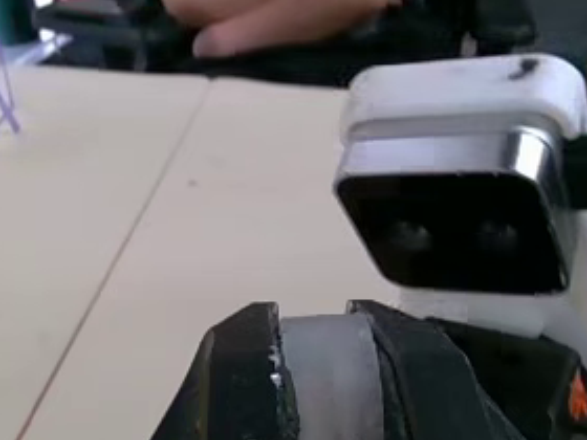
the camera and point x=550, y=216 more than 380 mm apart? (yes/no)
no
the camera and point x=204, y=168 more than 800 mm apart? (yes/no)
no
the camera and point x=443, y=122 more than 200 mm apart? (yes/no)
no
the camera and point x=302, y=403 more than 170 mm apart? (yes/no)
no
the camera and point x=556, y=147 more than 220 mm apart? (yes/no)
no
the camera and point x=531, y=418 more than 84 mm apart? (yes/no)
yes
